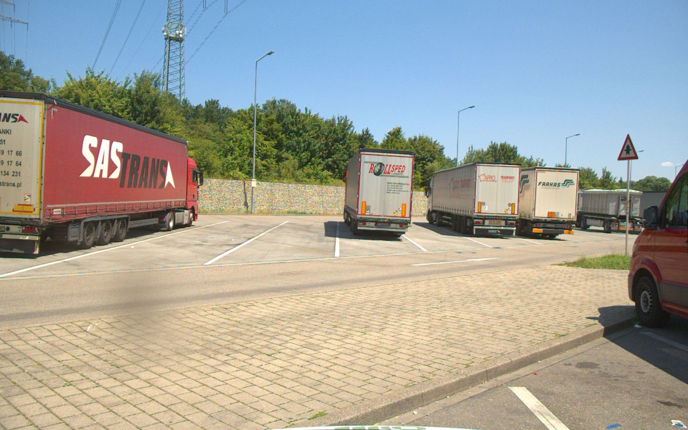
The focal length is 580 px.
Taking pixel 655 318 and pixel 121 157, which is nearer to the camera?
pixel 655 318

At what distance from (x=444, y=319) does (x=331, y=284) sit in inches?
160

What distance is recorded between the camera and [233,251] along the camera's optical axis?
19.1 meters

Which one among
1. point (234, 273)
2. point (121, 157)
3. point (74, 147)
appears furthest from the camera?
point (121, 157)

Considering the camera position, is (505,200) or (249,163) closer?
(505,200)

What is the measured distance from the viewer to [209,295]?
969 cm

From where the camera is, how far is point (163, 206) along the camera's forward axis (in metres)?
24.5

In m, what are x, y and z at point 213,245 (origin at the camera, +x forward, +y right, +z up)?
(20.48, -4.82, -1.15)

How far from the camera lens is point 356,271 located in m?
14.1

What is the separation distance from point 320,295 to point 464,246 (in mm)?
16972

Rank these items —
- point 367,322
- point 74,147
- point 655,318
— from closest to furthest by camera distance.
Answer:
point 367,322 → point 655,318 → point 74,147

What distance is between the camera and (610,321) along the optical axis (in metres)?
7.84

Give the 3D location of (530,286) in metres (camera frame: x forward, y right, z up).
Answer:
(11.09, 3.47, -1.36)

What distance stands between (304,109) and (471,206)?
3294cm

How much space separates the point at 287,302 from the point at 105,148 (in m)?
12.4

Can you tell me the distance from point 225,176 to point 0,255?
3450 centimetres

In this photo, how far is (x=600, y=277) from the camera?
42.0ft

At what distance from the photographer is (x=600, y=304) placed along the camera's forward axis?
30.1ft

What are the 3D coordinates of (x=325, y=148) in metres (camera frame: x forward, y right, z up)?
(59.88, -2.49, 6.18)

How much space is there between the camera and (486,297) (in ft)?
30.9

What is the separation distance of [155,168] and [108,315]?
16168 mm

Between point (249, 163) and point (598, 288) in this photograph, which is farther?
point (249, 163)

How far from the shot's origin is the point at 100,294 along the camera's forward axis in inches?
387
